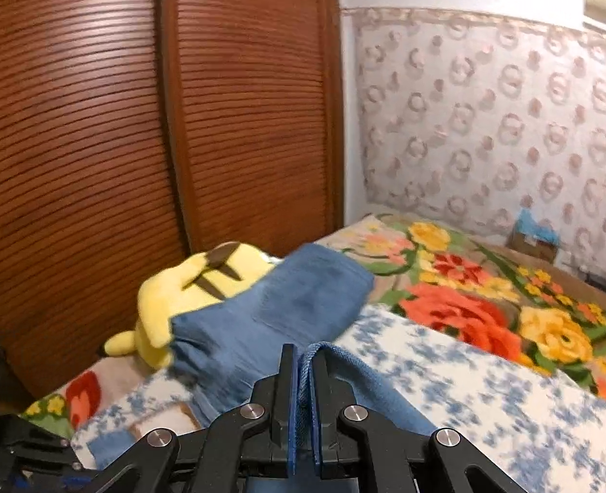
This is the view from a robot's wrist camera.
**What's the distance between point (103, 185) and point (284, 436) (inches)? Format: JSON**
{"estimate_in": 31.2}

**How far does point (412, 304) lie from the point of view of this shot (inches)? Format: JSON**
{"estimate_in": 34.1}

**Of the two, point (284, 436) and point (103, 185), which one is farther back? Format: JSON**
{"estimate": "point (103, 185)"}

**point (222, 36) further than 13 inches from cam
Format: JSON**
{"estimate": true}

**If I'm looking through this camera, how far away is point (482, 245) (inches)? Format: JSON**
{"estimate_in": 46.4}

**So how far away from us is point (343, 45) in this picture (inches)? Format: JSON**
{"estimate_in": 72.5}

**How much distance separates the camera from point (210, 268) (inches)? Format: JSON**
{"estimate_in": 26.5}

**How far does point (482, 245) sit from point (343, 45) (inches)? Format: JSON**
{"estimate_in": 66.7}

